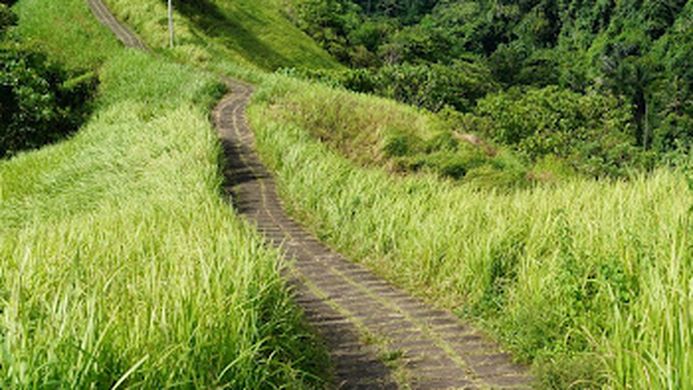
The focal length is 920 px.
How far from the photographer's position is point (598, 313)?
14.2 ft

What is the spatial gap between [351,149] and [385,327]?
30.9 feet

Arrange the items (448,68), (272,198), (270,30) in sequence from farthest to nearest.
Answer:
(448,68) → (270,30) → (272,198)

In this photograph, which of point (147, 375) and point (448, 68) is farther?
point (448, 68)

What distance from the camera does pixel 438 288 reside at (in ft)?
20.8

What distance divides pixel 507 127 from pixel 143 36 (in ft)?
38.8

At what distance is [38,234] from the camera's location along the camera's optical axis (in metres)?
5.64

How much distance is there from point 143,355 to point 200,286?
33.8 inches

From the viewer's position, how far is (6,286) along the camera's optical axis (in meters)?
3.79

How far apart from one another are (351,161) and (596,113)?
91.1 feet

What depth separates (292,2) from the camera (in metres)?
44.9

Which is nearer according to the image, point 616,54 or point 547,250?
point 547,250

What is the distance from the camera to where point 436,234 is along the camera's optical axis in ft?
22.2

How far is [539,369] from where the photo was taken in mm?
4112

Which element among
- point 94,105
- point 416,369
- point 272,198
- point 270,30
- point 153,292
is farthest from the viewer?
point 270,30

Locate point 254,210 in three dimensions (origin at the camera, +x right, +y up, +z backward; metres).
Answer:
(-1.01, -0.18, -10.32)

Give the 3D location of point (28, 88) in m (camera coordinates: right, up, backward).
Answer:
(-6.68, 2.26, -20.07)

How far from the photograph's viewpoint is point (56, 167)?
13.8 meters

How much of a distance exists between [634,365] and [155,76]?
21247 mm

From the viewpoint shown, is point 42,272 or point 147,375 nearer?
point 147,375

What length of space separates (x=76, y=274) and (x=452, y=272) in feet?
9.84

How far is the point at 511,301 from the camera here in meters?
5.31

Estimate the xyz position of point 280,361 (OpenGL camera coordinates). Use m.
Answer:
(-0.31, -0.78, -4.35)
